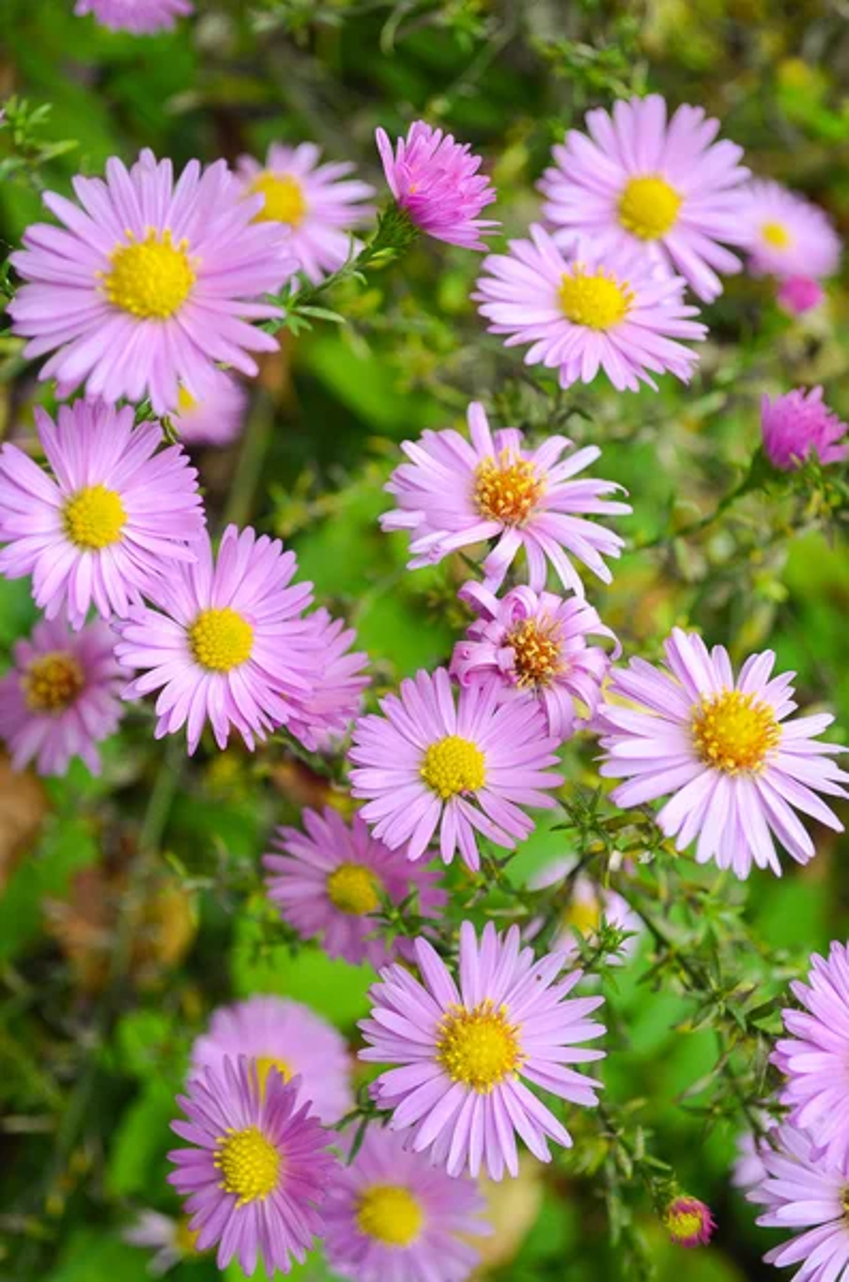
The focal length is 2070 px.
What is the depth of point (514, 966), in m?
0.270
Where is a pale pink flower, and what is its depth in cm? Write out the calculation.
Pixel: (503, 503)
Opposite edges: (392, 477), (621, 539)
Size in the image = sqrt((621 - 392)^2 + (539 - 477)^2) = 237 px
Physical size: about 3.2 cm
Depth = focal length * physical size / size in the image = 2070 * 3.2 / 237 = 27.9 cm
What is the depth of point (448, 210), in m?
0.266
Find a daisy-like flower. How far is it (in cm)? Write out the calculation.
Pixel: (480, 1050)
Opposite edges: (458, 1174), (514, 926)
Size in the image = sqrt((514 - 458)^2 + (1174 - 926)^2) = 254 px
Physical size: about 3.3 cm
Depth = focal length * physical size / size in the image = 2070 * 3.3 / 254 = 26.9 cm
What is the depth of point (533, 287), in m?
0.302
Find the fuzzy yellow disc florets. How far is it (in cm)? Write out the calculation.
Pixel: (734, 731)
Opposite edges: (693, 714), (773, 751)
Size in the image = sqrt((773 - 693)^2 + (751 - 714)^2) = 88 px
Physical size: about 1.1 cm
Depth = focal length * physical size / size in the image = 2070 * 1.1 / 88 = 25.9 cm
